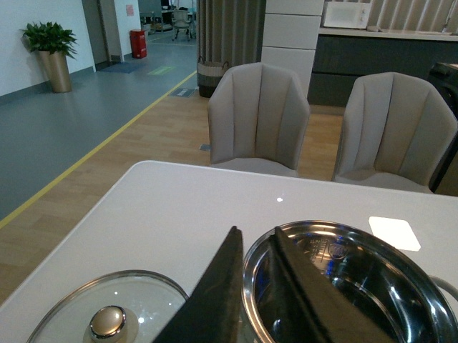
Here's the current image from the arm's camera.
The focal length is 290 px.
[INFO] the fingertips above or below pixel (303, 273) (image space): above
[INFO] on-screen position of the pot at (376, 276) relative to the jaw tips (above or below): below
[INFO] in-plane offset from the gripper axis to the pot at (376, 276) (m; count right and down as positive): (+0.193, +0.243)
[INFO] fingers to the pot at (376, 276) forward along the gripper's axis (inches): 7.4
